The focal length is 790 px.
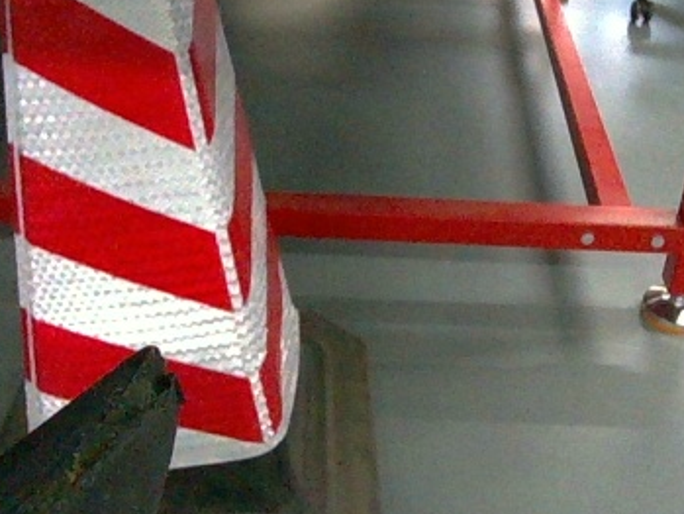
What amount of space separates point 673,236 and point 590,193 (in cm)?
13.1

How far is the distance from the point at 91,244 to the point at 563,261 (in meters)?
0.689

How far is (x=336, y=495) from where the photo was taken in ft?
2.414

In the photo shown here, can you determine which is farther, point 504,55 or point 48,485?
point 504,55

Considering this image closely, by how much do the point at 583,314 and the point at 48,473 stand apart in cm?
95.6

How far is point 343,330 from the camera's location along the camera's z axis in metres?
0.888

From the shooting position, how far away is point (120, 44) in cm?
51.0

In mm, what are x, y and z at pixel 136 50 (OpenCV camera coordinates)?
(-132, -134, 513)

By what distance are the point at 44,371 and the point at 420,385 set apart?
16.19 inches

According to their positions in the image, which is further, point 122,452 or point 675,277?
point 675,277

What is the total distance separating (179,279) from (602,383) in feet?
1.702

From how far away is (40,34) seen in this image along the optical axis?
0.508 m

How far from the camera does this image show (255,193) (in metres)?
0.669

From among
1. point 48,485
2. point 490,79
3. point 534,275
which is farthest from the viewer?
point 490,79

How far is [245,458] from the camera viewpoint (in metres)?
0.676

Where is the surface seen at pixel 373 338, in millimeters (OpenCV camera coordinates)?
(39, 97, 957)

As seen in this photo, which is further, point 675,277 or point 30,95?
point 675,277

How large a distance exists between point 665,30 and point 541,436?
4.601ft

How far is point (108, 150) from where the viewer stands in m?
0.543

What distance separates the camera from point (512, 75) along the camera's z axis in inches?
63.01

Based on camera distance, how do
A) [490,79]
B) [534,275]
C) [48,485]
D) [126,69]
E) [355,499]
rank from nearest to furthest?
[48,485] < [126,69] < [355,499] < [534,275] < [490,79]

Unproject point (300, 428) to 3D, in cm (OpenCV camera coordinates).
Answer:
(-3.7, 15.9, 75.4)

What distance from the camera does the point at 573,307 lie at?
987 millimetres
